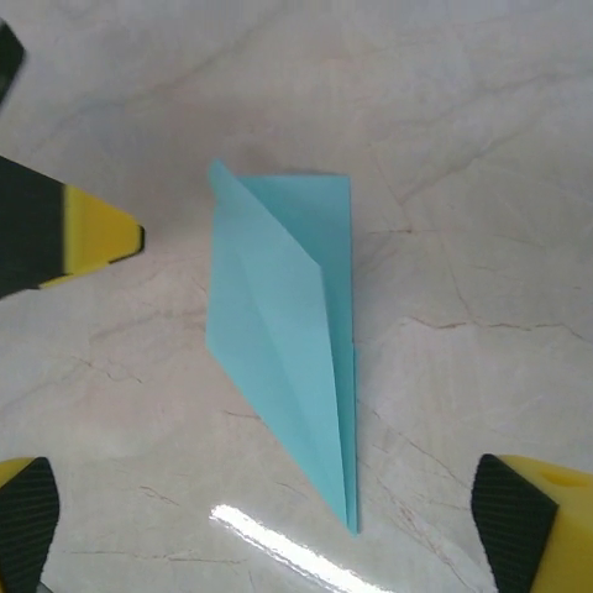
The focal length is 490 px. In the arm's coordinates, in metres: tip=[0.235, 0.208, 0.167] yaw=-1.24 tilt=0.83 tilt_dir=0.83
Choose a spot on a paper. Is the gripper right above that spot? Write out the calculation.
Paper: pixel (281, 320)
Going straight down, the gripper lands at: (423, 442)
Offset right in the picture ≈ -0.069 m
Offset up in the picture ≈ 0.065 m
Picture right, in the arm's axes = (cos(yaw), sin(yaw)) = (cos(-1.24), sin(-1.24)) = (0.325, -0.946)
Picture up, in the arm's axes = (-sin(yaw), cos(yaw)) = (0.946, 0.325)
Move = offset right × picture right + offset up × picture up = -0.069 × (0.325, -0.946) + 0.065 × (0.946, 0.325) = (0.039, 0.086) m
New position = tip + move = (0.235, 0.208) + (0.039, 0.086) = (0.274, 0.294) m
Length of the move = √(0.039² + 0.086²) = 0.094 m
Lined up (within 0.02 m)? 0.094 ≥ 0.02, so no
